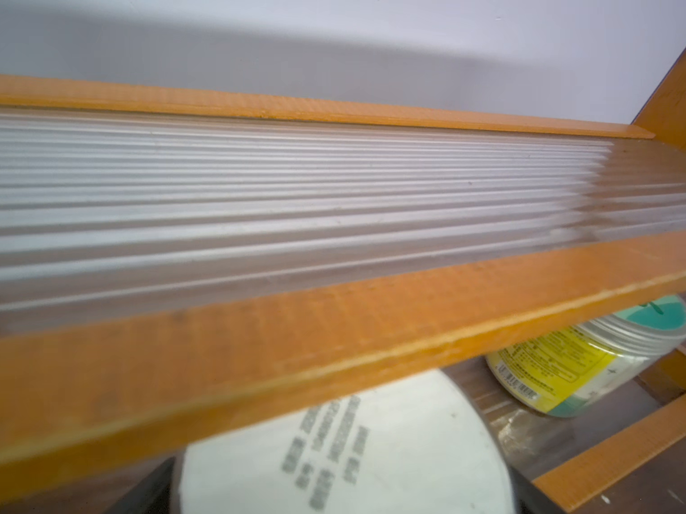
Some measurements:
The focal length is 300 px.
Compared with the fingertips, the sunflower-lidded jar near [577, 373] sits off to the side by 15.4 cm to the right.
The axial distance from the jaws to the sunflower-lidded jar near [577, 373] is 8.4 cm.
